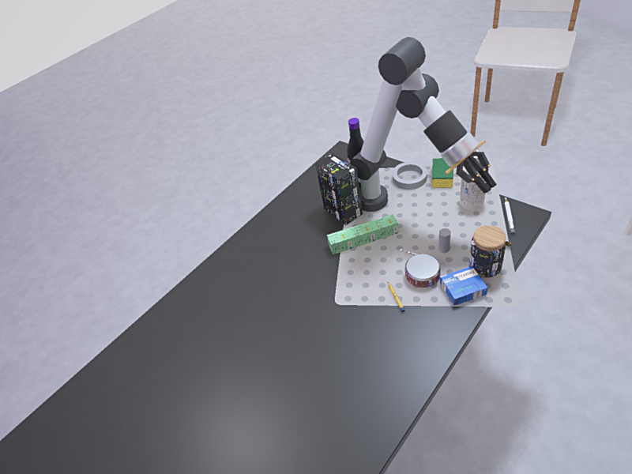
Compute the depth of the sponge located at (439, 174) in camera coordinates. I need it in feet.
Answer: 4.5
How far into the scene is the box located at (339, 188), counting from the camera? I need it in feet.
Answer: 4.0
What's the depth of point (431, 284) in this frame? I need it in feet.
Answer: 3.7
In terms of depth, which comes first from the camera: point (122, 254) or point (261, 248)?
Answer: point (261, 248)
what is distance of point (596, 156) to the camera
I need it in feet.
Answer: 8.0
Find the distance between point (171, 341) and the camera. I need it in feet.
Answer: 3.8
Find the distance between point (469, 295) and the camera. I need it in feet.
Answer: 3.6
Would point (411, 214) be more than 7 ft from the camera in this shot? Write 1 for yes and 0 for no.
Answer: 0
